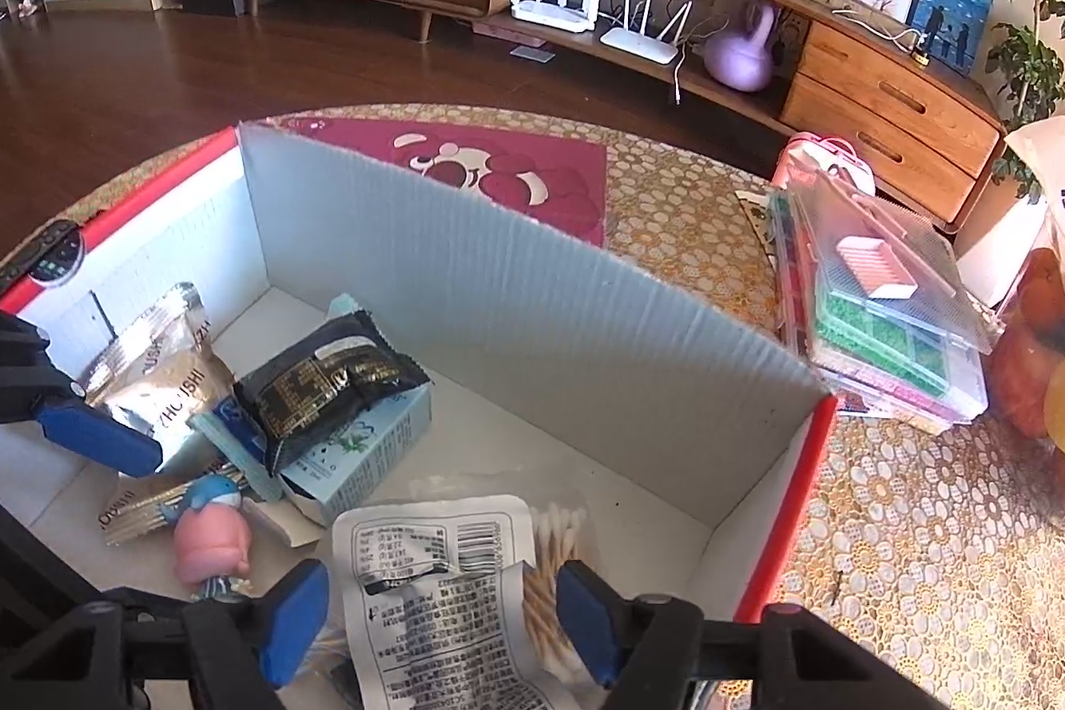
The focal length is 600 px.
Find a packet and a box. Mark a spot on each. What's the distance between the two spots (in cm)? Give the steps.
Packet: pixel (308, 390), depth ≈ 21.9 cm
Box: pixel (562, 358), depth ≈ 23.7 cm
Gap in the image plane ≈ 9.9 cm
Depth gap = 23.7 - 21.9 = 1.8 cm
Straight-line distance = sqrt(gap in the image plane^2 + depth gap^2) = sqrt(9.9^2 + 1.8^2) = 10.1 cm
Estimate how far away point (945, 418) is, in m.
0.269
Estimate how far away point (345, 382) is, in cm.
22.1
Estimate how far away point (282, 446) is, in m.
0.215
